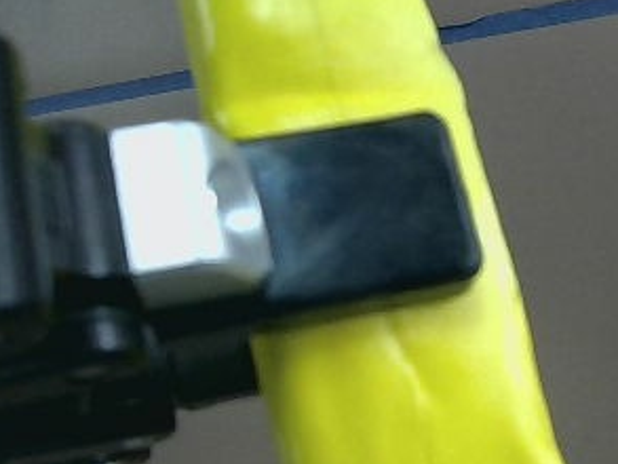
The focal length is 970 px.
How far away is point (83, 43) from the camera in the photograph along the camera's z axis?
55.0cm

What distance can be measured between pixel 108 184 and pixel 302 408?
3.8 cm

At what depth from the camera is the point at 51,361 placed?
117 mm

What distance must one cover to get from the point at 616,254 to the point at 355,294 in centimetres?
28.7

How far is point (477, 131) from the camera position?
426mm

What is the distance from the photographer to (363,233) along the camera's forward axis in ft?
0.42

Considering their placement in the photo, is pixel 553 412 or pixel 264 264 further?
pixel 553 412

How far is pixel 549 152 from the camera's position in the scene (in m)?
0.41

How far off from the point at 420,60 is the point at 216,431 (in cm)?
35.2

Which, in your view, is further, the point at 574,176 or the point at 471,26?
the point at 471,26

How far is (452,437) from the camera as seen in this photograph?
0.13 metres

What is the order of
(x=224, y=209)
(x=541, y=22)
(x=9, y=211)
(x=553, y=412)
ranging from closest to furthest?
(x=9, y=211) → (x=224, y=209) → (x=553, y=412) → (x=541, y=22)

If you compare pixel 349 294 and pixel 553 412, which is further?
pixel 553 412

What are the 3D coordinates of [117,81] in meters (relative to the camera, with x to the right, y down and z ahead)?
(-0.102, -0.081, 0.533)

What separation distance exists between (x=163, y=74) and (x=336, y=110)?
0.39m

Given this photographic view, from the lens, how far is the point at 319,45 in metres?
0.14

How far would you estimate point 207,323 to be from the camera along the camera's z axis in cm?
12.5

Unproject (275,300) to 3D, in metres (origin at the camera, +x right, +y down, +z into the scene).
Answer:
(-0.004, 0.009, 0.124)

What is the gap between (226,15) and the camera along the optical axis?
0.14m

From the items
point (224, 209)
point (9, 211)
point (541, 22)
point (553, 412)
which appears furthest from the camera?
point (541, 22)

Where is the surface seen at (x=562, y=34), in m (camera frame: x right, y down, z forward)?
(0.109, -0.085, 0.413)

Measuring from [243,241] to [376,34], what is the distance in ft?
0.13
